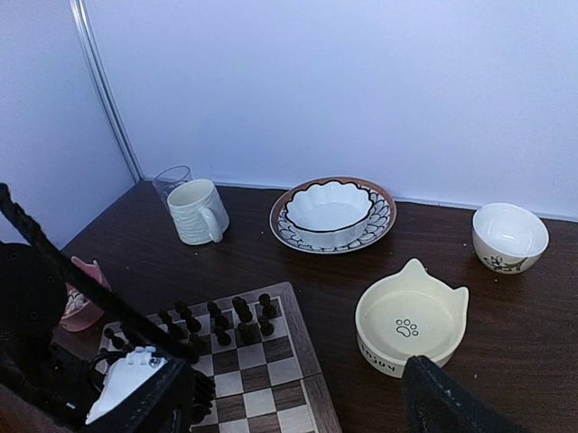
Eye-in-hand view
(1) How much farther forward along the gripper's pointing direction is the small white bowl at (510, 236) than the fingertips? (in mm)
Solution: Approx. 275mm.
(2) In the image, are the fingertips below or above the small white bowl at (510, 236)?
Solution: Below.
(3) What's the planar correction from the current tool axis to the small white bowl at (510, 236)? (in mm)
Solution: 325mm right, 98mm down.
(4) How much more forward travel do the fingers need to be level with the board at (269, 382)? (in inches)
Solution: Approx. 5.1in.
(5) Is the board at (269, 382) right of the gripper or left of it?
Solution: Left.
